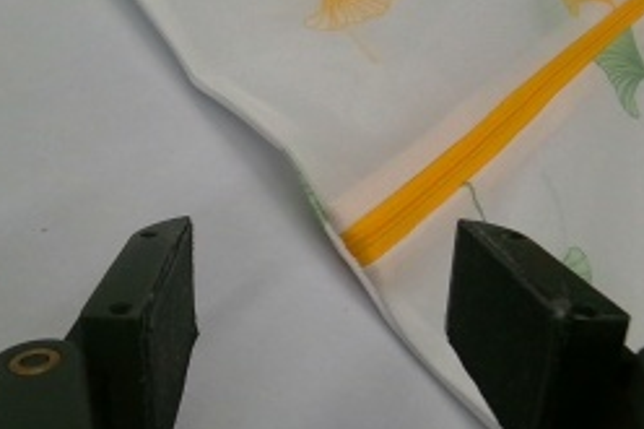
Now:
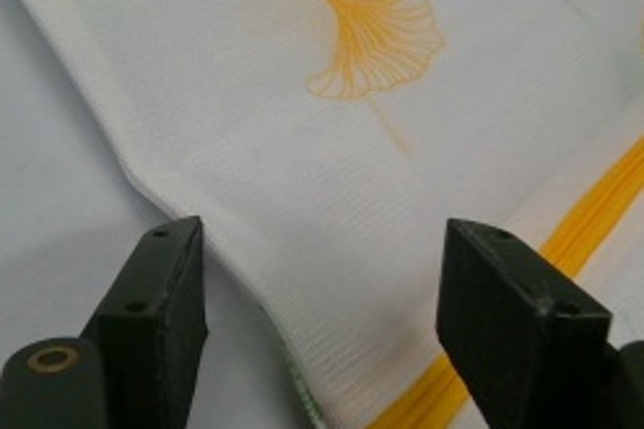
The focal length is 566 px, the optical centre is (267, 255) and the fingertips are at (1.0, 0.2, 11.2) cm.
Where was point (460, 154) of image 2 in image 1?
[416, 66]
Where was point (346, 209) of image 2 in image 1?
[337, 103]
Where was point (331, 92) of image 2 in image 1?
[321, 26]
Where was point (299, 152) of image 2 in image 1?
[302, 66]
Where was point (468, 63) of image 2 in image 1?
[420, 4]
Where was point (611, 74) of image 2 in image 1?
[533, 9]
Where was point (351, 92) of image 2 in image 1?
[335, 25]
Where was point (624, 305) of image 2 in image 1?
[544, 171]
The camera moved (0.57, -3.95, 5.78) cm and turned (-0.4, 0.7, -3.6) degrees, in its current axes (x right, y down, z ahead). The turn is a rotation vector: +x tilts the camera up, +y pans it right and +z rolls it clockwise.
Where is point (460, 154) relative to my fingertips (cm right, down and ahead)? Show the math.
In image 1: (416, 66)
Lens distortion: small
Corrected for the turn = (416, 66) rotated by (0.4, -0.7, 3.6) degrees = (421, 72)
Parallax in y = 72 − 154 = -82 px
Pixels from centre = 72 − 255 = -183 px
Depth = (focal length × move down − pixels from centre × move ahead) / parallax = (566 × (-3.95) − (-183) × 5.78) / (-82) = (-2235.7 − (-1057.74)) / (-82) = -1177.96 / (-82) = 14.4 cm
Right of the camera = (x − centre x) × depth / focal length = (460 − 267) × 14.4 / 566 = 4.9 cm
Down from the camera = (y − centre y) × depth / focal length = (154 − 255) × 14.4 / 566 = -2.6 cm
Offset = (right, down, depth) − fingertips = (4.9, -2.6, 14.4) − (1.0, 0.2, 11.2) = (3.9, -2.8, 3.2) cm
Between the fingers? no
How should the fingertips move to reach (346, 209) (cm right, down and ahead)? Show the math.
In image 1: (337, 103)
Lens distortion: small
Corrected for the turn = (337, 103) rotated by (0.4, -0.7, 3.6) degrees = (340, 103)
Parallax in y = 103 − 209 = -106 px
Pixels from centre = 103 − 255 = -152 px
Depth = (focal length × move down − pixels from centre × move ahead) / parallax = (566 × (-3.95) − (-152) × 5.78) / (-106) = (-2235.7 − (-878.56)) / (-106) = -1357.14 / (-106) = 12.8 cm
Right of the camera = (x − centre x) × depth / focal length = (346 − 267) × 12.8 / 566 = 1.8 cm
Down from the camera = (y − centre y) × depth / focal length = (209 − 255) × 12.8 / 566 = -1.0 cm
Offset = (right, down, depth) − fingertips = (1.8, -1.0, 12.8) − (1.0, 0.2, 11.2) = (0.8, -1.2, 1.6) cm
Between the fingers? no
